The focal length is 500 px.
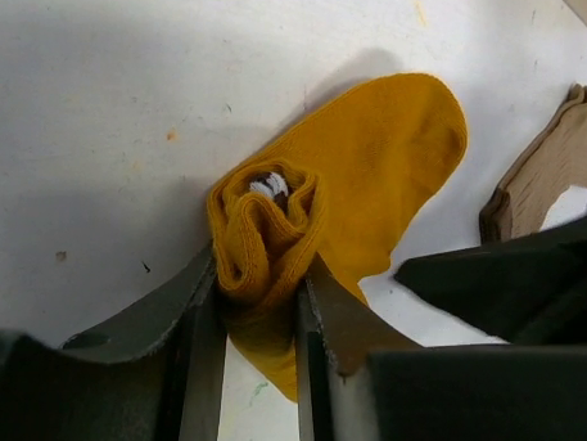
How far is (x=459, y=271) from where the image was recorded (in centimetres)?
21.1

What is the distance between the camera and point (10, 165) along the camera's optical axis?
11.1cm

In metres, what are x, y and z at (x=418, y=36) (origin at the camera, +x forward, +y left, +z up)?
(0.226, -0.057, 0.084)

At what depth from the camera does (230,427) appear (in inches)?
7.53

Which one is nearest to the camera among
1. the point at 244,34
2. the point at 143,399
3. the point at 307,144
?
the point at 143,399

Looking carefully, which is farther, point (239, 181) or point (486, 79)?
point (486, 79)

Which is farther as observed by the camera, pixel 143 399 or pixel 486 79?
pixel 486 79

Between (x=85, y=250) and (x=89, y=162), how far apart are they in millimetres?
23

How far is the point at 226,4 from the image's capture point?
0.472 ft

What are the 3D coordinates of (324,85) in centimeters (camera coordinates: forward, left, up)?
(18.5, -1.1, 5.1)

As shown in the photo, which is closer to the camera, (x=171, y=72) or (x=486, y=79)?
(x=171, y=72)

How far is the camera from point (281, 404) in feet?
0.698

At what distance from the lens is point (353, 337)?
79mm

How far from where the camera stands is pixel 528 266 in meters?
0.207

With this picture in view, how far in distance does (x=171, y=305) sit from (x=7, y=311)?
0.053 metres

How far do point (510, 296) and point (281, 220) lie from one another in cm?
13.0

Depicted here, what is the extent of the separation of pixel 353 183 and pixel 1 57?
12.3 cm

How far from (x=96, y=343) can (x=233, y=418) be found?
13.1cm

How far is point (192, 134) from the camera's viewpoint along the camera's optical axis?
146 mm

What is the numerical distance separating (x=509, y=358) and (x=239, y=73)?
0.445ft

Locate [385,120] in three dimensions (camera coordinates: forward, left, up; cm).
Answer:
(18.5, -3.4, 3.7)

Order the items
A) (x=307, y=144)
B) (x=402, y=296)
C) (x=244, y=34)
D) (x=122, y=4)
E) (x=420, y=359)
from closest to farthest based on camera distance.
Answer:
(x=420, y=359), (x=122, y=4), (x=244, y=34), (x=307, y=144), (x=402, y=296)

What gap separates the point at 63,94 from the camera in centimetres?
11.6
